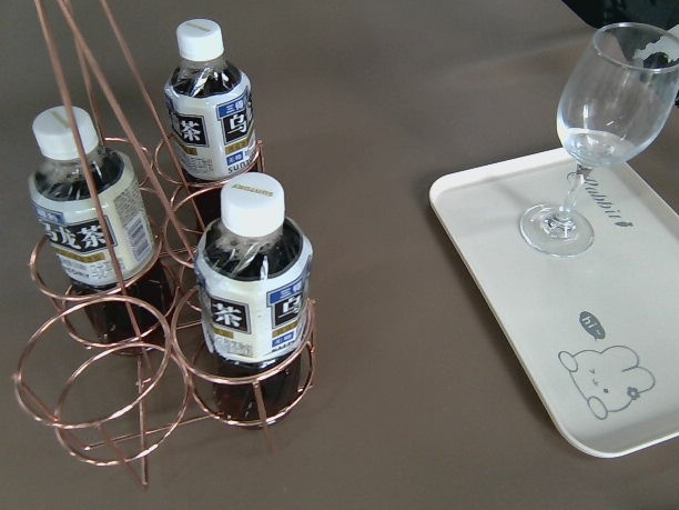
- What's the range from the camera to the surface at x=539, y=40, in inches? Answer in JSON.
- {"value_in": 29.0}
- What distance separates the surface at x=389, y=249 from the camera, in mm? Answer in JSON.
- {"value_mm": 501}
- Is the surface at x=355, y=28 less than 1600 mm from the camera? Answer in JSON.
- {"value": true}
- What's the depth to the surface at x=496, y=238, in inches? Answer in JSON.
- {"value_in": 19.9}
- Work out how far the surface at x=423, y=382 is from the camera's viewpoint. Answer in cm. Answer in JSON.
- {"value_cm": 41.4}
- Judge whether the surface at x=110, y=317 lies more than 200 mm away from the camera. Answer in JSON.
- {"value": true}
